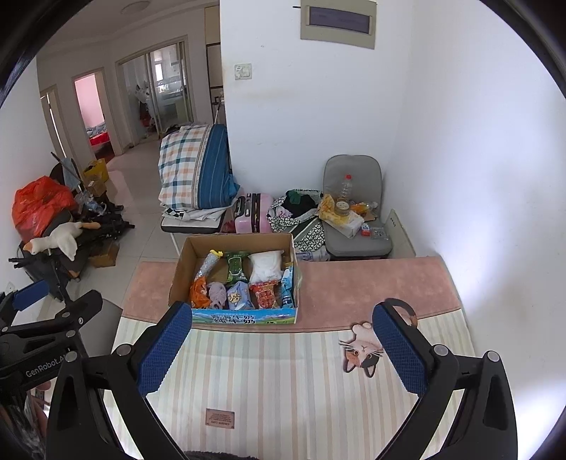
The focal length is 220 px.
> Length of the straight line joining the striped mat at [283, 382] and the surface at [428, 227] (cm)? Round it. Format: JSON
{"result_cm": 85}
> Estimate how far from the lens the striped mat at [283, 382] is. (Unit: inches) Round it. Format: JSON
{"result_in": 18}
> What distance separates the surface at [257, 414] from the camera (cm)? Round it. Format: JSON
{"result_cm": 39}
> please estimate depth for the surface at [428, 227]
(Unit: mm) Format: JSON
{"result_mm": 812}
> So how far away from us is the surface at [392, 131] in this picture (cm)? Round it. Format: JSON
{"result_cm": 101}
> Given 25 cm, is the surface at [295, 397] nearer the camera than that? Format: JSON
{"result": false}
